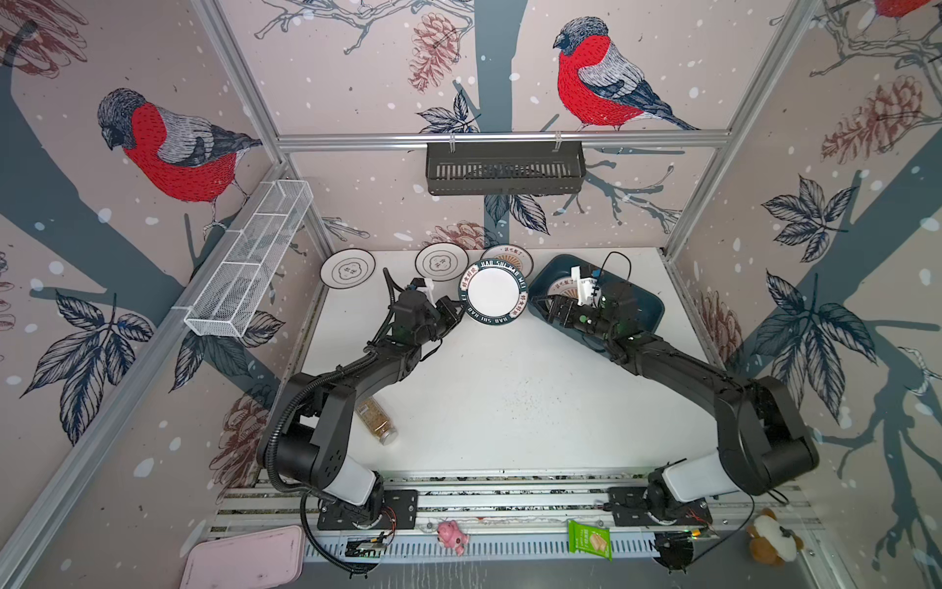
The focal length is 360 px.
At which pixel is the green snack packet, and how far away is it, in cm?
(592, 540), 69.6 cm
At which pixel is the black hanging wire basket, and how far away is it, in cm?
(557, 168), 95.2 cm
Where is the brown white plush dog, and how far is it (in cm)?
(771, 545), 68.0 cm
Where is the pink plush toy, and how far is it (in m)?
(449, 533), 0.695 m
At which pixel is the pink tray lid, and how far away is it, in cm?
(270, 556), 67.9 cm
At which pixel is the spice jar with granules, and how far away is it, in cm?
(379, 425), 81.7 cm
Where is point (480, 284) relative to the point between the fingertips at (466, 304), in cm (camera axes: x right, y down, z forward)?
3.4, -4.9, 2.8
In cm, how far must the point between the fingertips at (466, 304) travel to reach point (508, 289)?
11.5
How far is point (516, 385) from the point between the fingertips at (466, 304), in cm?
25.0
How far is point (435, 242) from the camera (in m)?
1.231
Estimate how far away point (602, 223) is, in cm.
119.7
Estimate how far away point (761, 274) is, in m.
0.832
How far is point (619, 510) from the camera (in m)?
0.737
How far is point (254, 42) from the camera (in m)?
0.778
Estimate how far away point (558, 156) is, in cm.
93.6
